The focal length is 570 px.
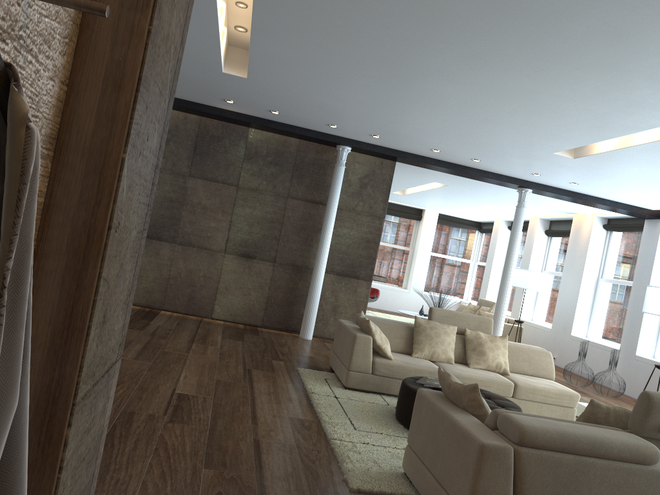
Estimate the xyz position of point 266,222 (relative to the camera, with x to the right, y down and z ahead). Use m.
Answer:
(-0.95, -0.38, 8.56)

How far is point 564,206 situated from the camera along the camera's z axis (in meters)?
10.6

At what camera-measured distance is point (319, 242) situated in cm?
847

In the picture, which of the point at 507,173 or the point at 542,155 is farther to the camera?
the point at 507,173

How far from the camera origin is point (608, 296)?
10597mm

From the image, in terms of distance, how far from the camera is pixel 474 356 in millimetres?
6324

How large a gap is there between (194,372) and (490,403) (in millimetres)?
2642

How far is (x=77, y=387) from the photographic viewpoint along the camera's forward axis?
94 cm

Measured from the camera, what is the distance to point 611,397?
872 cm

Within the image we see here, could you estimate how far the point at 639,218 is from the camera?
952cm

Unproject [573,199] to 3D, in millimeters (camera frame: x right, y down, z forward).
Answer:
(3838, -757, 9016)

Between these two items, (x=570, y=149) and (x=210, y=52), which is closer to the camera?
(x=210, y=52)

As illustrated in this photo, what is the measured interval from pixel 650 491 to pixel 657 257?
7.28m

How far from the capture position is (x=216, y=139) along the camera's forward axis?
8.41m

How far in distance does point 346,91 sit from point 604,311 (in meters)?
7.37

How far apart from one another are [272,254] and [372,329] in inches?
126

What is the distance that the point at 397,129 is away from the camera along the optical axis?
23.4 ft

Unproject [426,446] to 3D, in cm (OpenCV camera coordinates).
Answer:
(57, 118, 341)

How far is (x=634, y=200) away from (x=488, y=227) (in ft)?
24.4

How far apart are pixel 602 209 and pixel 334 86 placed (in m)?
6.45

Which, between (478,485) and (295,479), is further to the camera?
(295,479)

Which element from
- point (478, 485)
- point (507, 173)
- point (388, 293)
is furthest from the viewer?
point (388, 293)

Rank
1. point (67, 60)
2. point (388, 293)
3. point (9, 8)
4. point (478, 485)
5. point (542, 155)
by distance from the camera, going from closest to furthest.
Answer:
point (9, 8)
point (67, 60)
point (478, 485)
point (542, 155)
point (388, 293)
